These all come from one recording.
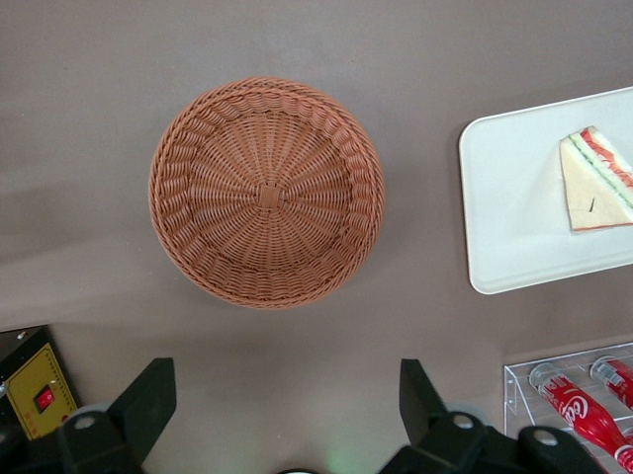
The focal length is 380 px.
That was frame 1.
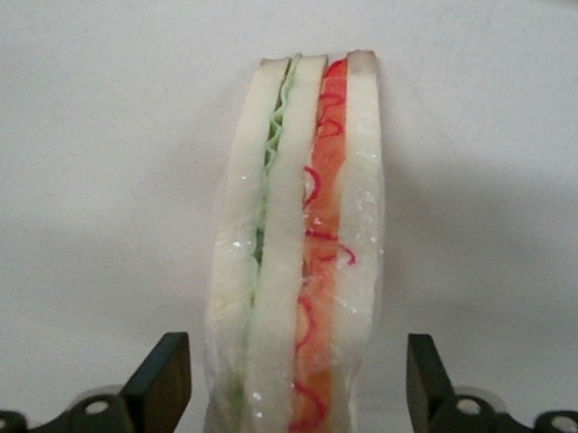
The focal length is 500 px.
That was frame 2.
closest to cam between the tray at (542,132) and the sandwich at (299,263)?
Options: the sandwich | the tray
the sandwich
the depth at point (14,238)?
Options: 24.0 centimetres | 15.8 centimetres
24.0 centimetres
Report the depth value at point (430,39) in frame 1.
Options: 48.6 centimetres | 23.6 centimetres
48.6 centimetres
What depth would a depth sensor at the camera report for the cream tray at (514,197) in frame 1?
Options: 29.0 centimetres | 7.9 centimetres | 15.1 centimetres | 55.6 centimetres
55.6 centimetres
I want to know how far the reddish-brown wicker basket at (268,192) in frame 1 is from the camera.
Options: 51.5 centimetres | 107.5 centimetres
51.5 centimetres
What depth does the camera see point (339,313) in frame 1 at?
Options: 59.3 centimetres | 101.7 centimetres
59.3 centimetres
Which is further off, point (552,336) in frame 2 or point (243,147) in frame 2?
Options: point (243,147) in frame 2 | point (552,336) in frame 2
point (552,336) in frame 2
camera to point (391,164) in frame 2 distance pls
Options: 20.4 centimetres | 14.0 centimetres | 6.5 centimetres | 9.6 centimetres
20.4 centimetres
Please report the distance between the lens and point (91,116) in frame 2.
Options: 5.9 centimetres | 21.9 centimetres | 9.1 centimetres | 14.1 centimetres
21.9 centimetres
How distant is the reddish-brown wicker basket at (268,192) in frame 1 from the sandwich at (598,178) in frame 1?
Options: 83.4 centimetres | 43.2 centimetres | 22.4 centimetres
43.2 centimetres
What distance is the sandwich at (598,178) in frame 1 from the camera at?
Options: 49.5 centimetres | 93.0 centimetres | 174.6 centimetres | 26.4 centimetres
49.5 centimetres
